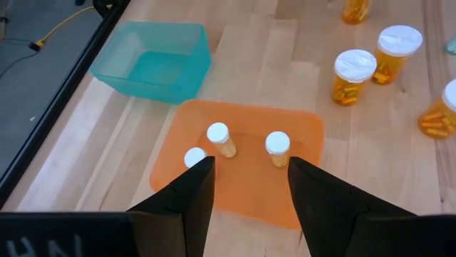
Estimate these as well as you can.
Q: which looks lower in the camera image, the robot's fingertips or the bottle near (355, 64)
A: In the camera image, the robot's fingertips appear lower than the bottle near (355, 64).
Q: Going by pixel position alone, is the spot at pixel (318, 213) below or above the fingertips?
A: In the image, the spot at pixel (318, 213) is below the fingertips.
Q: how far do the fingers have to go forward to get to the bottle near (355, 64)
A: Only counting the approach direction, the bottle near (355, 64) is forward of the fingertip plane by 7.6 inches.
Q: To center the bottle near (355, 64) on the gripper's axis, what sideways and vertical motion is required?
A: The lateral and vertical move bringing the gripper in line with the bottle near (355, 64) is 5.6 inches right and 1.4 inches up.
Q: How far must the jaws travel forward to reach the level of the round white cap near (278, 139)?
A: Moving straight along its axis, the tool tip reaches the level of the round white cap near (278, 139) after 5.7 inches.
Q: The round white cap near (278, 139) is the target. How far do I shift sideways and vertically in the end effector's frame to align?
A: The sideways and vertical offset from the gripper's axis to the round white cap near (278, 139) is 1.7 inches right and 1.7 inches down.
